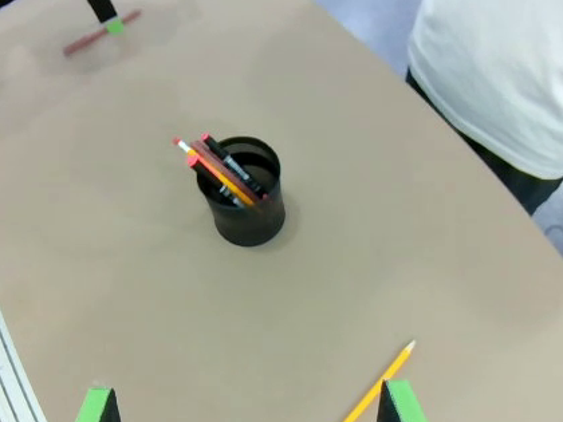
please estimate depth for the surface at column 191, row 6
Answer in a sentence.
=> The picture puts the surface at column 191, row 6 at a depth of 73 centimetres.
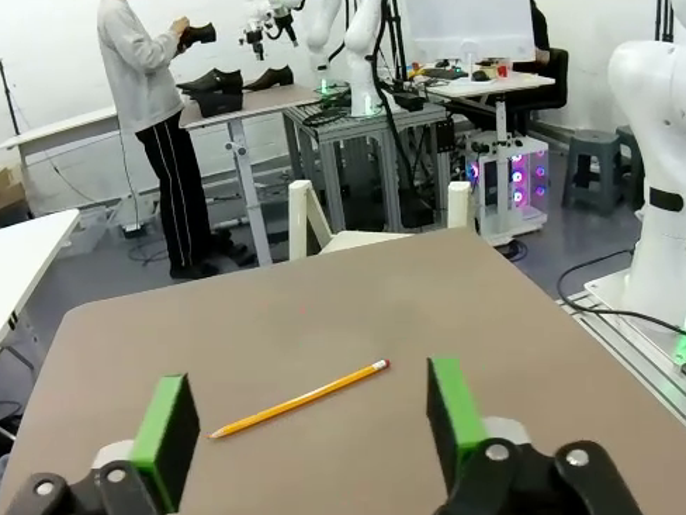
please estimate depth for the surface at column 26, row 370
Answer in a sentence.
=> The picture puts the surface at column 26, row 370 at a depth of 207 centimetres.
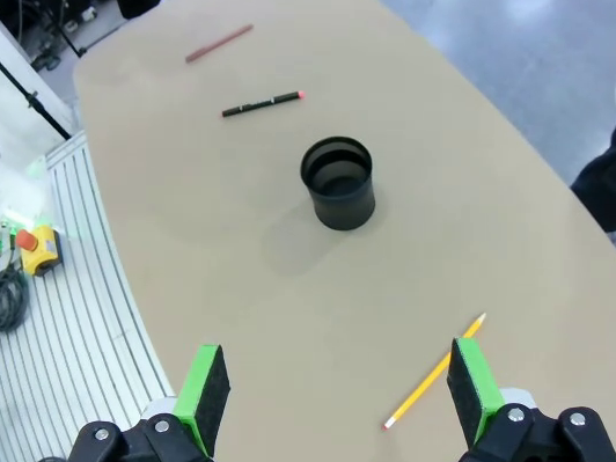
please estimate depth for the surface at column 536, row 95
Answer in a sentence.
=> The picture puts the surface at column 536, row 95 at a depth of 168 centimetres.
